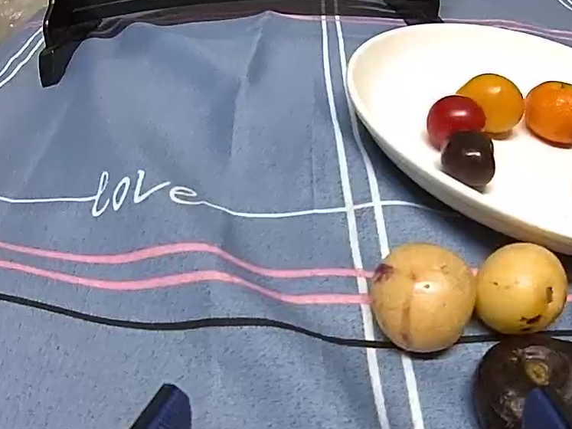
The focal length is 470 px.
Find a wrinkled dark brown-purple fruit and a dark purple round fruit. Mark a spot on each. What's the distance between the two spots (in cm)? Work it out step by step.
Wrinkled dark brown-purple fruit: pixel (527, 363), depth ≈ 15.7 cm
Dark purple round fruit: pixel (467, 155), depth ≈ 22.1 cm
Gap in the image plane ≈ 8.8 cm
Depth gap = 22.1 − 15.7 = 6.4 cm
Distance = √(gap in the image plane² + depth gap²) = √(8.8² + 6.4²) = 10.9 cm
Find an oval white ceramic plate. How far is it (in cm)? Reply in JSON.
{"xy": [399, 73], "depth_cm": 29.9}
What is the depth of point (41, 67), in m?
0.31
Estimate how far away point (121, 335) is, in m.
0.17
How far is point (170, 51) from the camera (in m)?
0.33
